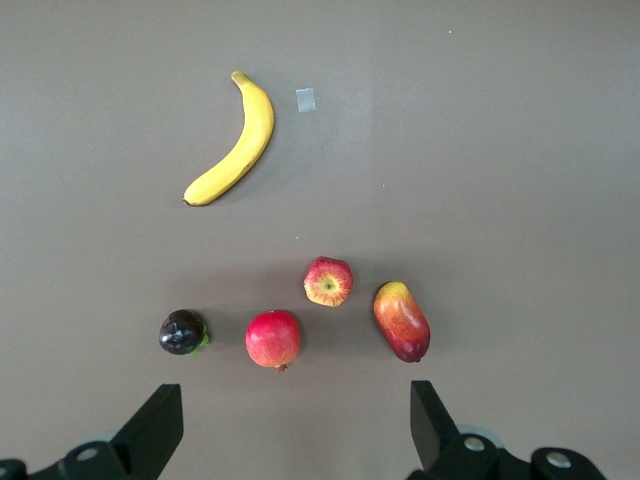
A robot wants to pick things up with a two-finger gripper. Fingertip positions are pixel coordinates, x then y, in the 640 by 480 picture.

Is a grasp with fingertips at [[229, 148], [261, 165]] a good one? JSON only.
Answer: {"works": true}

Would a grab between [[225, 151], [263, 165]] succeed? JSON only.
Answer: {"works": true}

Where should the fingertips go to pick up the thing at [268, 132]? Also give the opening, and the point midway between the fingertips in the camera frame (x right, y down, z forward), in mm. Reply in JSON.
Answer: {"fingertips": [[226, 145], [267, 162]], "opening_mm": 61, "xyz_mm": [-105, -125, 537]}

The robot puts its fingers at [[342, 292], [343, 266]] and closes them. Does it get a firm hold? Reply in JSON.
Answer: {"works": false, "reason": "too_narrow"}

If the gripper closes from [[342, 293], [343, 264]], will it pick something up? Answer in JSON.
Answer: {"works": false, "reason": "too_narrow"}

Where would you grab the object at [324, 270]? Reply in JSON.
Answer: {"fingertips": [[298, 281], [358, 275]]}

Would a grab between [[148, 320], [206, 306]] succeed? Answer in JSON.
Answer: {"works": false, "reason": "slips"}

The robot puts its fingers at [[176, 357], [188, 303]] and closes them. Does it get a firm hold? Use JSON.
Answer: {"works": true}

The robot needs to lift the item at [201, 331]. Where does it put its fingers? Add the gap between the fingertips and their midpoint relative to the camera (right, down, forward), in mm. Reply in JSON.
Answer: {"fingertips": [[162, 312], [207, 348]], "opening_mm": 82, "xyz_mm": [-200, 125, 559]}

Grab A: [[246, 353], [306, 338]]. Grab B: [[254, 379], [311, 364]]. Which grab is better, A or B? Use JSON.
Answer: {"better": "A", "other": "misses"}

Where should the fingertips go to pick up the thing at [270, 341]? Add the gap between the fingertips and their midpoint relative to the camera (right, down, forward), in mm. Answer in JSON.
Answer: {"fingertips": [[243, 328], [304, 345]], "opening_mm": 90, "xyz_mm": [-69, 131, 551]}

